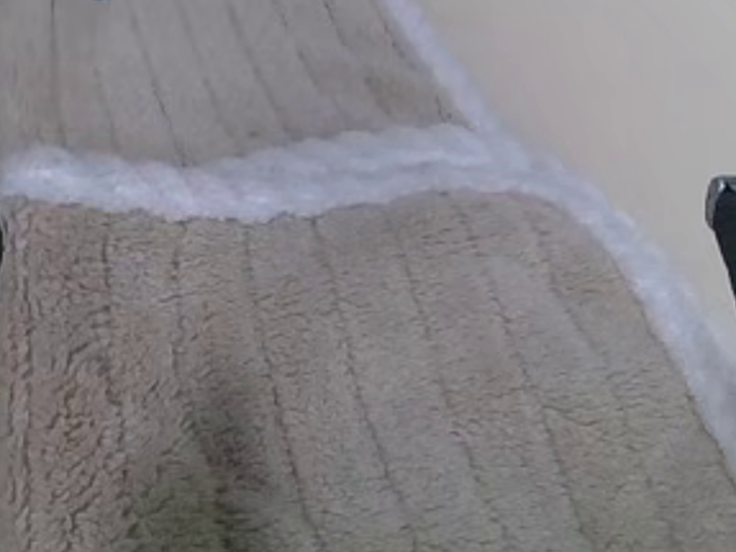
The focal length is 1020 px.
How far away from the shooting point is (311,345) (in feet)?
0.585

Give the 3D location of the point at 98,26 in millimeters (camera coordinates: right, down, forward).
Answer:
(-65, -60, 239)

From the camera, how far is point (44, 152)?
0.652ft

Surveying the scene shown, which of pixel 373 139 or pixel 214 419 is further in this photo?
pixel 373 139

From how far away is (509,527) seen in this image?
0.161 metres

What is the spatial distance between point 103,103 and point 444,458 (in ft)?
0.356

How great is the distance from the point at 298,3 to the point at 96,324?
0.421 feet

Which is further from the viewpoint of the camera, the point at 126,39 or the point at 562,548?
the point at 126,39

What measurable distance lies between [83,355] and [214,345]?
22 mm

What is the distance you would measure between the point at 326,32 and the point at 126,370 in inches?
4.94

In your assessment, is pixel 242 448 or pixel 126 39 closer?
pixel 242 448

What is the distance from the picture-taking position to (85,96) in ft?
0.717

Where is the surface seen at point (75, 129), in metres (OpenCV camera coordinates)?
(-0.061, -0.031, 0.208)

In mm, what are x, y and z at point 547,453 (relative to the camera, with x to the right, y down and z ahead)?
(28, 28, 171)

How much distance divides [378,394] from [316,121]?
0.078m

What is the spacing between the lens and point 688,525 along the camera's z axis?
0.167m

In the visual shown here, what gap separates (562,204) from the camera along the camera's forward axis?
0.713 feet

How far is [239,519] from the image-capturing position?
0.501 feet

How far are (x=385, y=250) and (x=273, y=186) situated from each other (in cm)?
2.7

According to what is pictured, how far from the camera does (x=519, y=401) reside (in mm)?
178

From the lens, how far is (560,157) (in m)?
0.236
